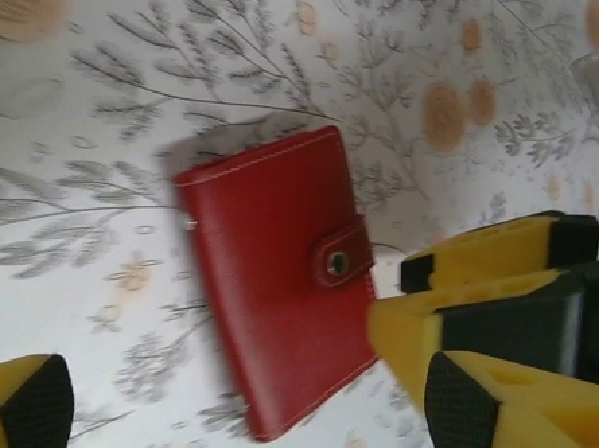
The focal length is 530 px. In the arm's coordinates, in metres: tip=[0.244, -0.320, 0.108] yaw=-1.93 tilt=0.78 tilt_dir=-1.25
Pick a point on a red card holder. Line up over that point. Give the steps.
Red card holder: at (280, 238)
Going straight down, the gripper lands at: (70, 295)
Error right in the image ~ 0.072 m
Error up in the image ~ 0.014 m
Image right, in the arm's axes = (cos(yaw), sin(yaw)) = (cos(-1.93), sin(-1.93)) = (-0.352, -0.936)
Image up, in the arm's axes = (-sin(yaw), cos(yaw)) = (0.936, -0.352)
Move = error right * image right + error up * image up = 0.072 * (-0.352, -0.936) + 0.014 * (0.936, -0.352) = (-0.012, -0.072) m
Goal = tip + move = (0.244, -0.320) + (-0.012, -0.072) = (0.232, -0.392) m
Length of the move = sqrt((-0.012)**2 + (-0.072)**2) = 0.073 m
Lined up before moving (within 0.02 m)? 0.073 >= 0.02, so no
